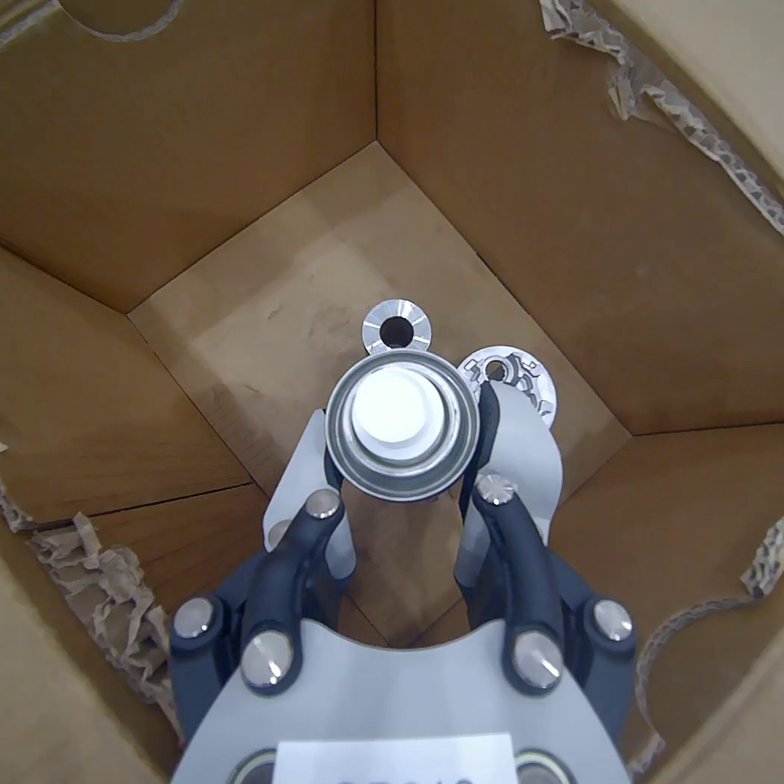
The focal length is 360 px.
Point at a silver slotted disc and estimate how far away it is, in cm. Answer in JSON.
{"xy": [511, 366], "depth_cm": 23.7}
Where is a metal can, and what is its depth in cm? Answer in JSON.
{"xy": [402, 424], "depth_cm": 9.1}
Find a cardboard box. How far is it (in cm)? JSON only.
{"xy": [188, 196], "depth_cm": 18.6}
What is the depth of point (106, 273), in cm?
18.9
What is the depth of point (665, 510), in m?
0.171
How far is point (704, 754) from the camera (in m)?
0.084
